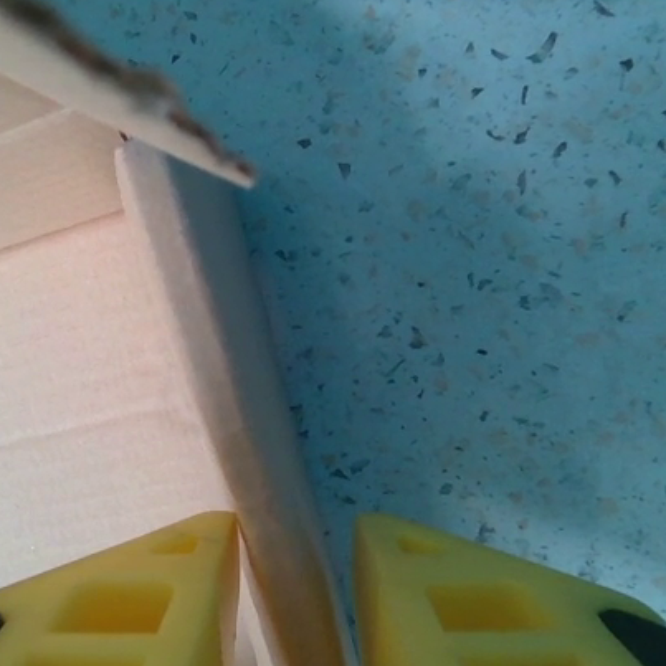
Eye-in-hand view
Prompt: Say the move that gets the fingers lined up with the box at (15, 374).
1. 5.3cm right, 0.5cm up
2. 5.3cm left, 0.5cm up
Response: 2. 5.3cm left, 0.5cm up

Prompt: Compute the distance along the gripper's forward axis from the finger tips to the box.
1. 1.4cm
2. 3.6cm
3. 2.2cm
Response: 2. 3.6cm

